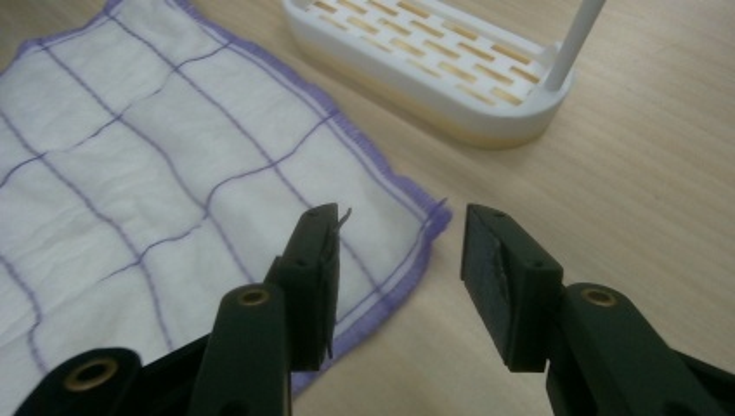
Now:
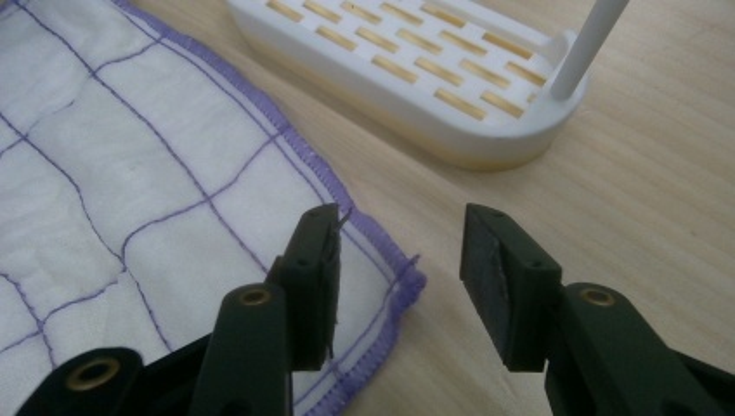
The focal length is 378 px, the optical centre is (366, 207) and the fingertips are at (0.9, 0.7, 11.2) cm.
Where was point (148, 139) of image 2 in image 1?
[221, 119]
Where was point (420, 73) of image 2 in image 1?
[442, 73]
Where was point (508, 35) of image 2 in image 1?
[512, 47]
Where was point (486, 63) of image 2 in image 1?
[494, 67]
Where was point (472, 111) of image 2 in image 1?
[484, 102]
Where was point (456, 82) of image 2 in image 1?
[471, 80]
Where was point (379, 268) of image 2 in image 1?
[414, 213]
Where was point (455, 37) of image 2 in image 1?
[469, 47]
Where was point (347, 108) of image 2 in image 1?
[383, 100]
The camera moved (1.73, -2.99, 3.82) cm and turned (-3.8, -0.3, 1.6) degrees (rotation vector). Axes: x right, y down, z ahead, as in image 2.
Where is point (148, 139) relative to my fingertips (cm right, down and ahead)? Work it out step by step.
In image 1: (221, 119)
Lens distortion: small
With the camera's turn undone = (221, 119) rotated by (3.8, 0.3, -1.6) degrees = (218, 96)
Shift in x = 218 − 148 = 70 px
Pixels from centre = 218 − 366 = -148 px
Depth = (focal length × move right − pixels from centre × move ahead) ÷ shift = (378 × 1.73 − (-148) × 3.82) ÷ 70 = (653.94 − (-565.36)) ÷ 70 = 1219.3 ÷ 70 = 17.4 cm
Right of the camera = (x − centre x) × depth ÷ focal length = (148 − 366) × 17.4 ÷ 378 = -10.0 cm
Down from the camera = (y − centre y) × depth ÷ focal length = (139 − 207) × 17.4 ÷ 378 = -3.1 cm
Offset = (right, down, depth) − fingertips = (-10.0, -3.1, 17.4) − (0.9, 0.7, 11.2) = (-10.9, -3.8, 6.2) cm
Between the fingers? no
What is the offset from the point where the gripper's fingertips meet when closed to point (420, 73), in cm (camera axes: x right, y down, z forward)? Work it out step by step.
In image 1: (442, 73)
Lens distortion: small
With the camera's turn undone = (442, 73) rotated by (3.8, 0.3, -1.6) degrees = (442, 42)
Shift in y = 42 − 73 = -31 px
Pixels from centre = 42 − 207 = -165 px
Depth = (focal length × move down − pixels from centre × move ahead) ÷ shift = (378 × (-2.99) − (-165) × 3.82) ÷ (-31) = (-1130.22 − (-630.3)) ÷ (-31) = -499.92 ÷ (-31) = 16.1 cm
Right of the camera = (x − centre x) × depth ÷ focal length = (420 − 366) × 16.1 ÷ 378 = 2.3 cm
Down from the camera = (y − centre y) × depth ÷ focal length = (73 − 207) × 16.1 ÷ 378 = -5.7 cm
Offset = (right, down, depth) − fingertips = (2.3, -5.7, 16.1) − (0.9, 0.7, 11.2) = (1.4, -6.4, 4.9) cm
Between the fingers? no
